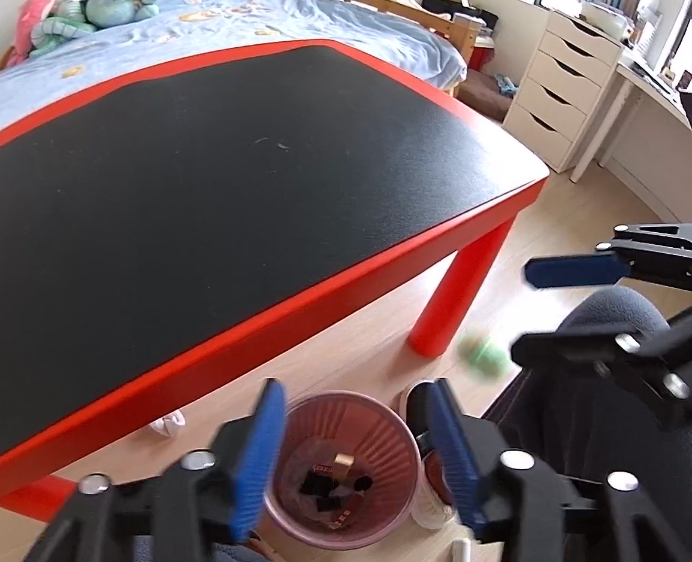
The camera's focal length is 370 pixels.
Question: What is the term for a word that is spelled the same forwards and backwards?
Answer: Such a word is called a palindrome.

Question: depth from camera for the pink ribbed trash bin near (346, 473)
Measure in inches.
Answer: 22.5 inches.

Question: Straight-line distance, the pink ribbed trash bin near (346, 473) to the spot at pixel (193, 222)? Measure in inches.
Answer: 19.5 inches.

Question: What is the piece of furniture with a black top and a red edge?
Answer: A table

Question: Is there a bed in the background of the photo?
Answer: Yes, there is a bed in the background.

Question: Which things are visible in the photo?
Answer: The photo shows a table, a pink bin holding small items, a bed with soft toys, a white drawer unit, a white desk, a person's leg, a shoe and robotic gripper fingers.

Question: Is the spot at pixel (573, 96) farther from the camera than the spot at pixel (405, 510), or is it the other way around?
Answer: The spot at pixel (573, 96).

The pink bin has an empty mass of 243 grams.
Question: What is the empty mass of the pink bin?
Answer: The empty mass of the pink bin is 243 grams.

